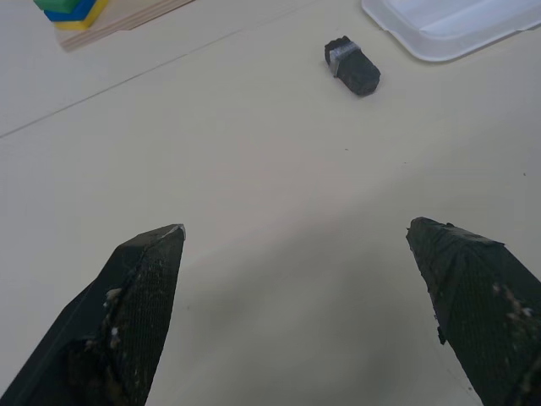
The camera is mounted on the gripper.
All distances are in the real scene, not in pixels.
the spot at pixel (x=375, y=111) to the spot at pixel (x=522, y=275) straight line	14.9 cm.
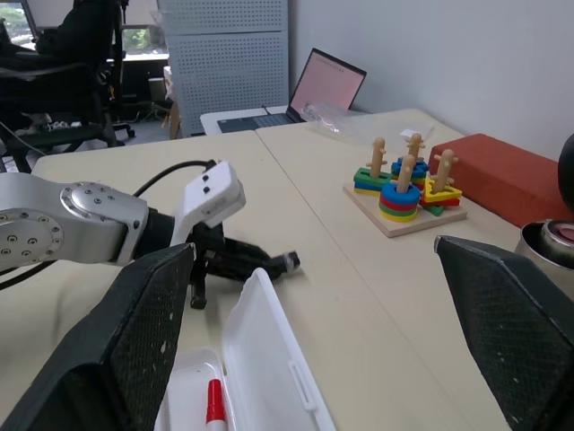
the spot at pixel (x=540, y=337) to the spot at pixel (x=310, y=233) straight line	38.9 cm.
